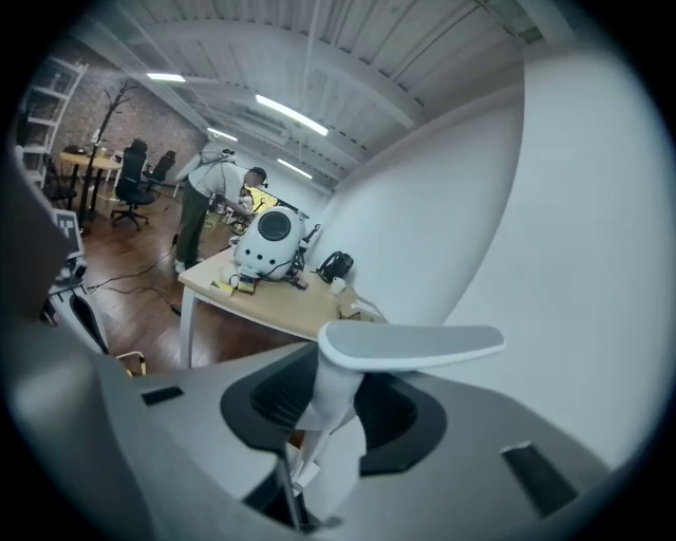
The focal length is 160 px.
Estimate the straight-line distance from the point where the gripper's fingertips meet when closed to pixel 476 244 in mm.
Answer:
775

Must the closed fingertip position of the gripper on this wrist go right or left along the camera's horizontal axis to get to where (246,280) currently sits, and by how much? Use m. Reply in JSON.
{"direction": "left", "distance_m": 0.393}

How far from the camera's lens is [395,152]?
6.087ft

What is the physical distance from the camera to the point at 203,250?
6.875ft

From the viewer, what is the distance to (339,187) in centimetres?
438.6

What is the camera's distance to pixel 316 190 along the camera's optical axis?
4652 mm

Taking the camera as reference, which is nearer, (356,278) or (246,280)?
(246,280)

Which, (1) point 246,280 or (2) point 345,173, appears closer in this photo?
(1) point 246,280

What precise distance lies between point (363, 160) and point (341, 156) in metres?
1.009

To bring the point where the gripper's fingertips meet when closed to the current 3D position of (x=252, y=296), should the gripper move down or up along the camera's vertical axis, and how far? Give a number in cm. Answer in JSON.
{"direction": "down", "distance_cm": 8.0}

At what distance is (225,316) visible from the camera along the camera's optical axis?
1.334 meters

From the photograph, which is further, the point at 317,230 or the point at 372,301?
the point at 317,230

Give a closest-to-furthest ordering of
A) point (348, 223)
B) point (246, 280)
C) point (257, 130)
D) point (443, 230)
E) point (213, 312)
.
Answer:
point (246, 280) < point (443, 230) < point (213, 312) < point (348, 223) < point (257, 130)

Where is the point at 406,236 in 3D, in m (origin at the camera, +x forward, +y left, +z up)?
(1.031, -0.478, 0.208)

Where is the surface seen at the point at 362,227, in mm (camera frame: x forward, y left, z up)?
(1753, -297, 438)

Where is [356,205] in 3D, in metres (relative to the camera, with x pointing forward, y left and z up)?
(2.317, -0.303, 0.926)

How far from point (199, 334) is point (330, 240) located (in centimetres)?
221.4

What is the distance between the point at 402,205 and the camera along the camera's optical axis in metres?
1.215

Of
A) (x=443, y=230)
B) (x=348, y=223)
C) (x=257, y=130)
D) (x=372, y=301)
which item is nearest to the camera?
(x=443, y=230)

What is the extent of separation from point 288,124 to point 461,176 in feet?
13.062

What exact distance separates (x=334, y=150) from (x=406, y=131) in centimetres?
236.5

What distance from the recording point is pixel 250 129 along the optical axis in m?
2.989

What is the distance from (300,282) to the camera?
1.037 metres

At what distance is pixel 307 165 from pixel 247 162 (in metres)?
1.822

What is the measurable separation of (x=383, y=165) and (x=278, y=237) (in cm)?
206.1

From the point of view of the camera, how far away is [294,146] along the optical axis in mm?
3745

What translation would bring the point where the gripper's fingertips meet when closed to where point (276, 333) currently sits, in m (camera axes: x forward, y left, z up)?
(1.423, 0.621, -0.645)
